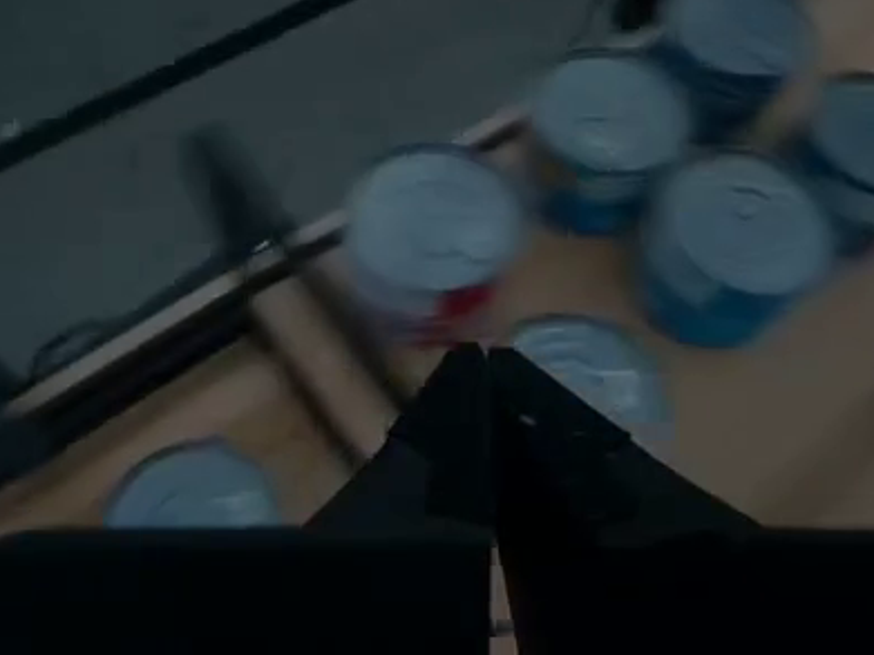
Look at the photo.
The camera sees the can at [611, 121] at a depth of 38.2 centimetres.
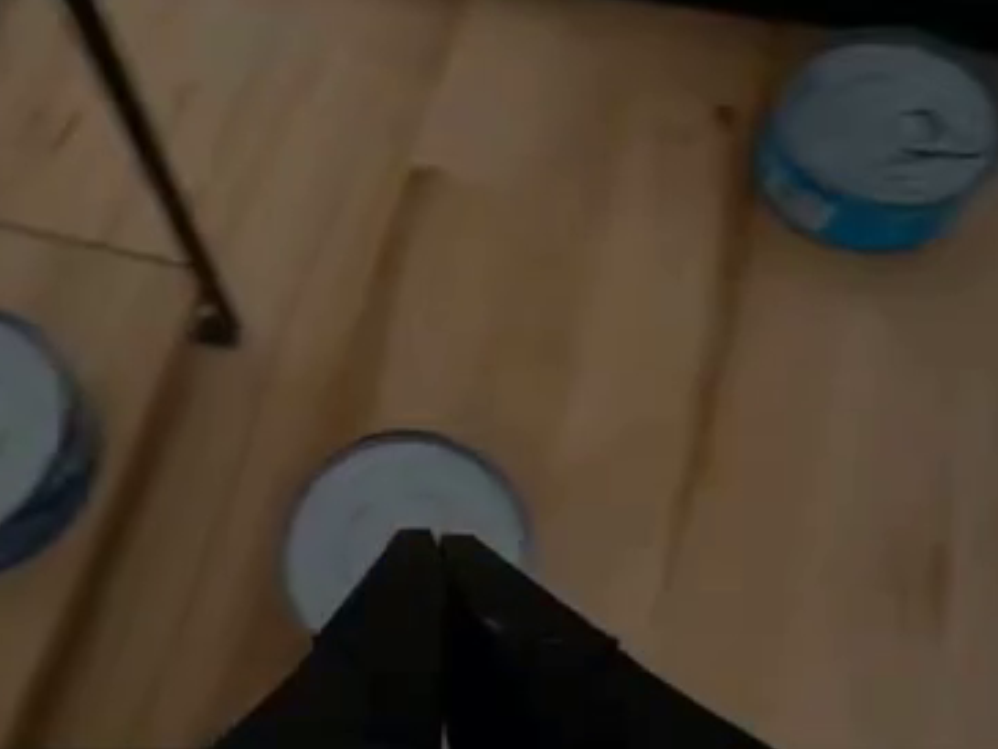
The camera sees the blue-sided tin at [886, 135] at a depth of 33.3 centimetres.
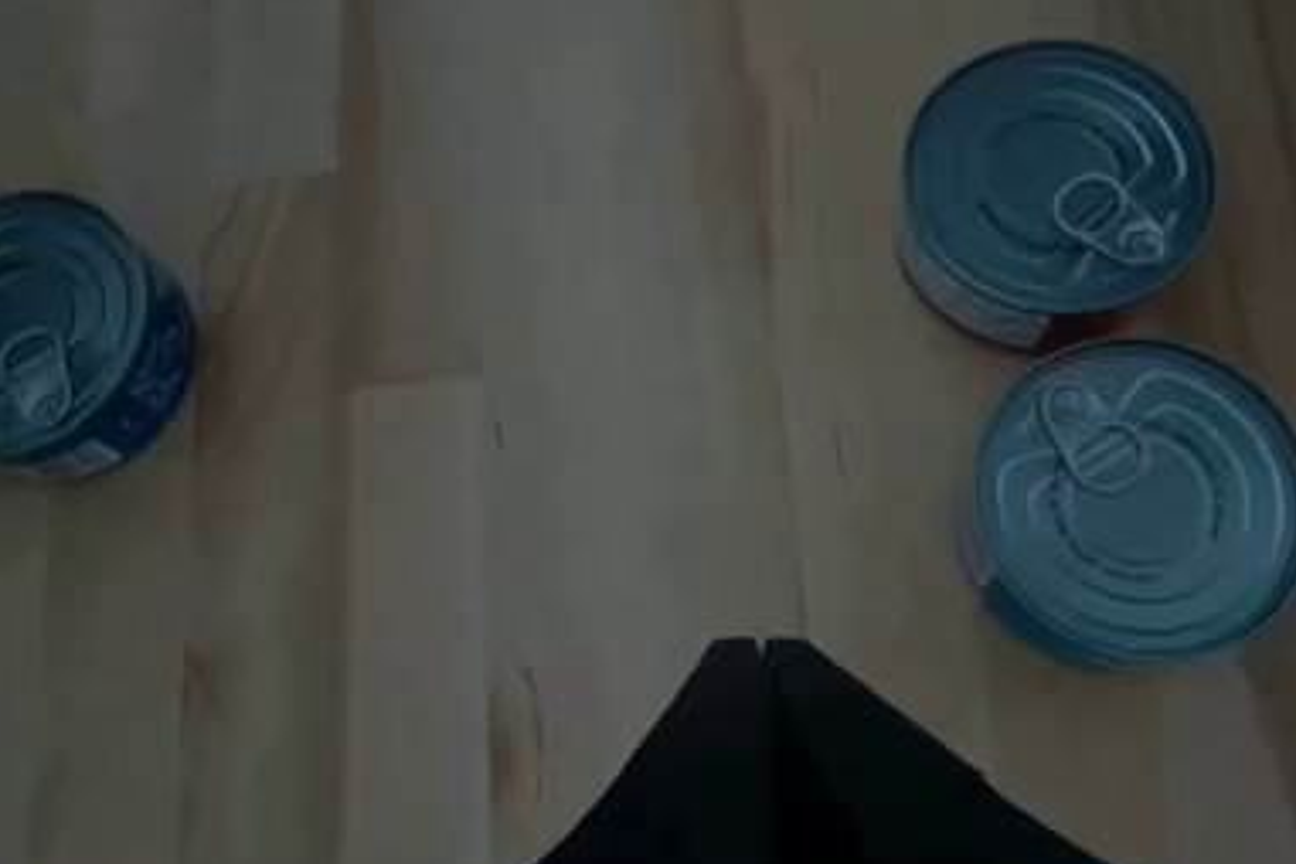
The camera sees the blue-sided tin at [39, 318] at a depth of 32.8 centimetres.
